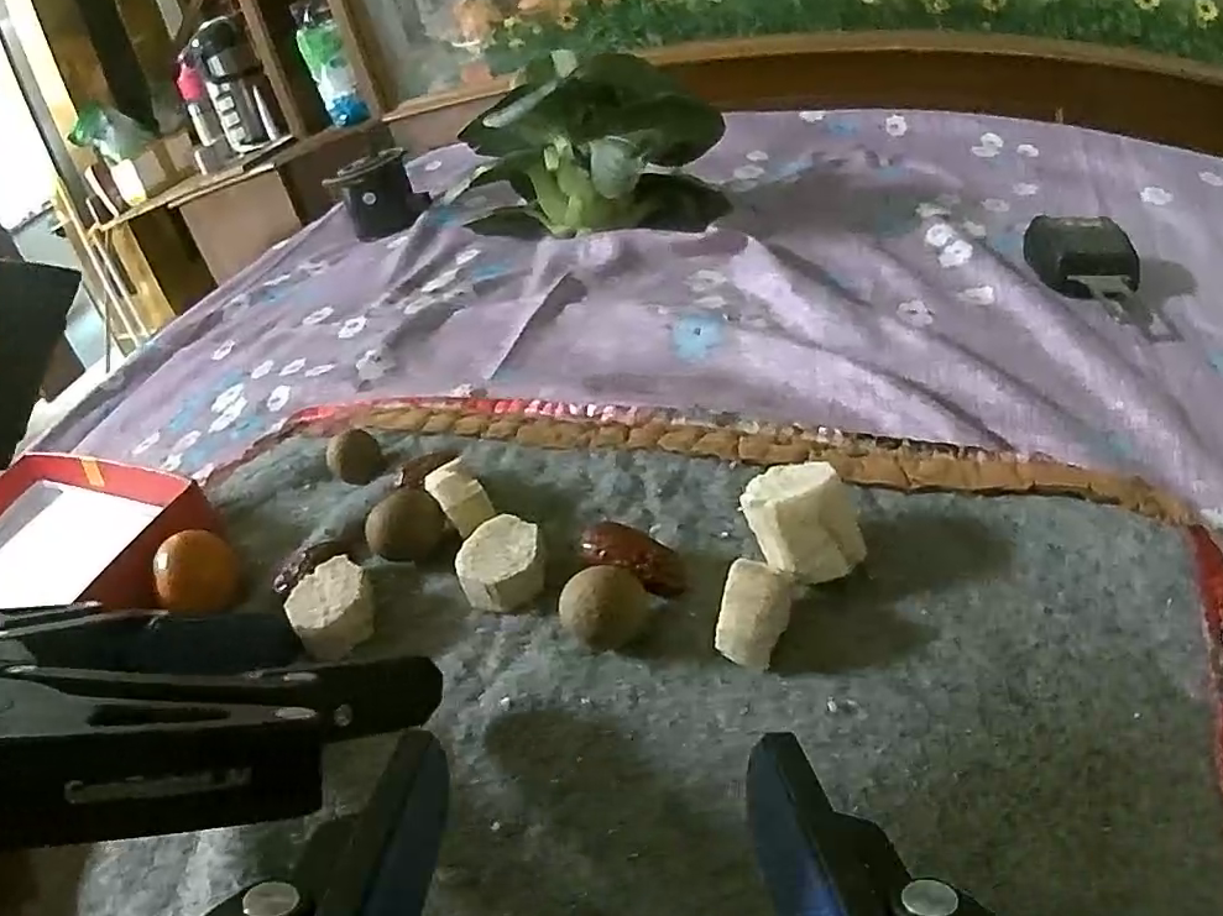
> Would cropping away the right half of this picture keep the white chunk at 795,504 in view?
No
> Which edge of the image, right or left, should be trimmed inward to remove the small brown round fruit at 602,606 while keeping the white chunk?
Left
